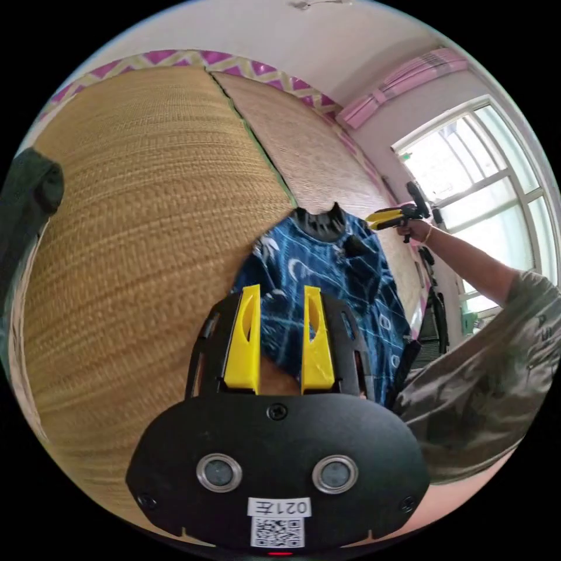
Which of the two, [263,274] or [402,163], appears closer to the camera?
[263,274]

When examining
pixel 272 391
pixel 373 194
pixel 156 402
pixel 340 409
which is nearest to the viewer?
pixel 340 409

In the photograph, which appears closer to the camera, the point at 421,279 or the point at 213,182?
the point at 213,182

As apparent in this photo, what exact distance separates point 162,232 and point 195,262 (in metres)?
0.072

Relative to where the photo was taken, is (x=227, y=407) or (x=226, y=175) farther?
(x=226, y=175)

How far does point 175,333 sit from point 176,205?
0.199 m

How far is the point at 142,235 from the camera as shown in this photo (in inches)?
7.19

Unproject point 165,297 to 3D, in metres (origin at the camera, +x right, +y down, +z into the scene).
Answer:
(-0.157, 0.016, 0.188)

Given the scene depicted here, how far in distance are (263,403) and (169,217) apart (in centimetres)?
27.8

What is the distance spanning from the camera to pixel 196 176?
0.820ft

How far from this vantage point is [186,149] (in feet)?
0.826

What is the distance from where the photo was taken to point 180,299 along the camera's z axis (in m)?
0.199

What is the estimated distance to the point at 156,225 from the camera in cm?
19.7

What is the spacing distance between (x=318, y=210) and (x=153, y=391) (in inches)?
20.80

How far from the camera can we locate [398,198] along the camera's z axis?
4.568 feet

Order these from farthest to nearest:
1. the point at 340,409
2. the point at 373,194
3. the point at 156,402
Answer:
1. the point at 373,194
2. the point at 156,402
3. the point at 340,409

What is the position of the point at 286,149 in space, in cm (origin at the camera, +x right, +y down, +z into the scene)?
(1.5, -48.6, 47.1)

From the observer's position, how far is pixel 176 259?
0.675 ft

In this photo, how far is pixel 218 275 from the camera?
23.6 cm

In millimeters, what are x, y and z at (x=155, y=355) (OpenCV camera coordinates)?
(-163, 88, 164)

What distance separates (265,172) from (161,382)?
0.470m

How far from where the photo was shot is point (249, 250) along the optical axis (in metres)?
0.275

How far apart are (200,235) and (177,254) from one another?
1.91 inches
